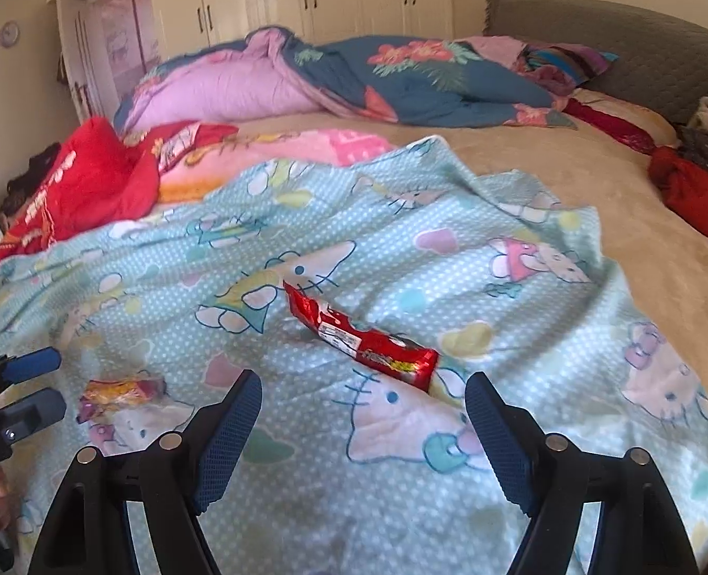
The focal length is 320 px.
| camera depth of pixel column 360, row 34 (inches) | 77.6 |
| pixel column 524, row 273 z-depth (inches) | 9.1 |
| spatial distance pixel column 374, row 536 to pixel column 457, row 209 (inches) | 10.5 |
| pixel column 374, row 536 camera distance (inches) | 4.7 |
